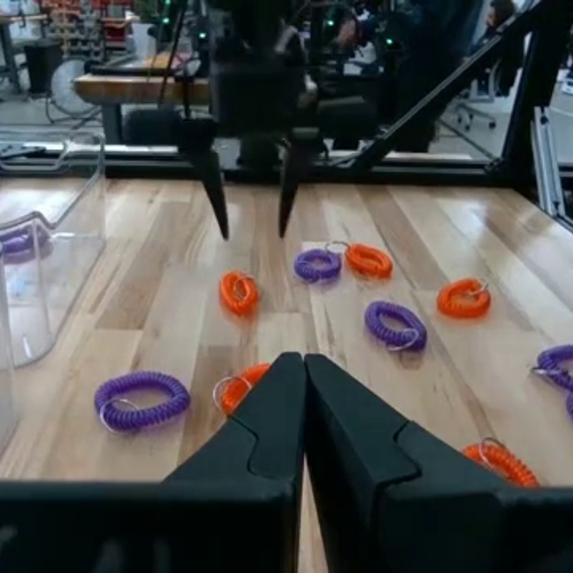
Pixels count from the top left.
Using clock directions with 12 straight ahead, is the purple spring keychain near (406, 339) nearer 9 o'clock or 3 o'clock for someone behind the camera facing the same way?

3 o'clock

If the image were rotated by 180 degrees, would the purple coil near (126, 420) lie to the left or right of the purple spring keychain?

right

Shifting my gaze from the orange coil near (462, 300) to the purple coil near (126, 420) in this shot, do my eyes move right or left?

left

If you ran np.fliplr on the photo, which side would the orange coil near (462, 300) appear on, right or left?

left

Starting at the camera, which would the arm touch after the shorter straight move, the purple coil near (126, 420) or the orange coil near (462, 300)?

the purple coil

